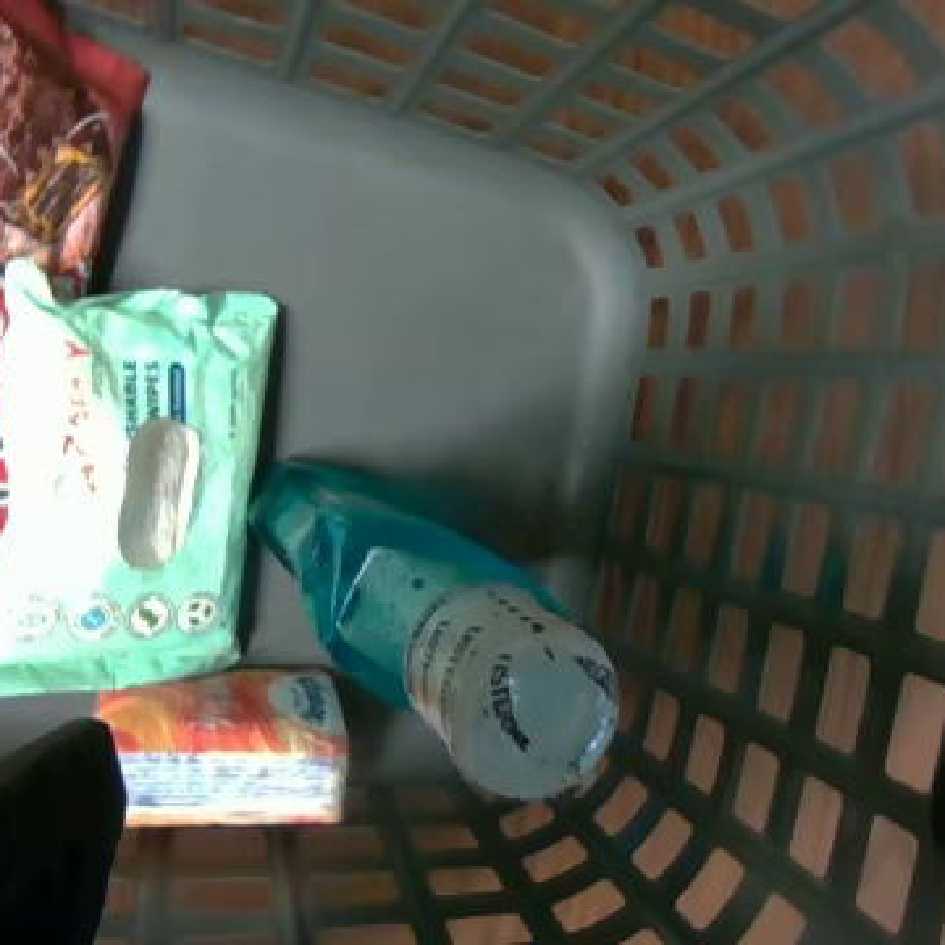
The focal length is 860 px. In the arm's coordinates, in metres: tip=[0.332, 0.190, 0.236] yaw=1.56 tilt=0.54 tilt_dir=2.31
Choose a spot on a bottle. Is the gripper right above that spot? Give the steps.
Bottle: pixel (447, 631)
Where the gripper would land: (307, 553)
Offset right in the image ≈ 0.013 m
Offset up in the image ≈ -0.002 m
Image right, in the arm's axes = (cos(yaw), sin(yaw)) = (cos(1.56), sin(1.56)) = (0.011, 1.000)
Image up, in the arm's axes = (-sin(yaw), cos(yaw)) = (-1.000, 0.011)
Move = offset right × image right + offset up × image up = 0.013 × (0.011, 1.000) + (-0.002) × (-1.000, 0.011) = (0.002, 0.013) m
Target = tip + move = (0.332, 0.190) + (0.002, 0.013) = (0.334, 0.203) m
Length of the move = √(0.002² + 0.013²) = 0.013 m
Lined up (within 0.02 m)? 0.013 < 0.02, so yes
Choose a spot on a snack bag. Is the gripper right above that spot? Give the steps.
Snack bag: pixel (137, 366)
Where the gripper would land: (307, 553)
Offset right in the image ≈ -0.040 m
Offset up in the image ≈ 0.049 m
Image right, in the arm's axes = (cos(yaw), sin(yaw)) = (cos(1.56), sin(1.56)) = (0.011, 1.000)
Image up, in the arm's axes = (-sin(yaw), cos(yaw)) = (-1.000, 0.011)
Move = offset right × image right + offset up × image up = -0.040 × (0.011, 1.000) + 0.049 × (-1.000, 0.011) = (-0.049, -0.039) m
Target = tip + move = (0.332, 0.190) + (-0.049, -0.039) = (0.283, 0.151) m
Length of the move = √((-0.049)² + (-0.039)²) = 0.063 m
Lined up (within 0.02 m)? 0.063 ≥ 0.02, so no
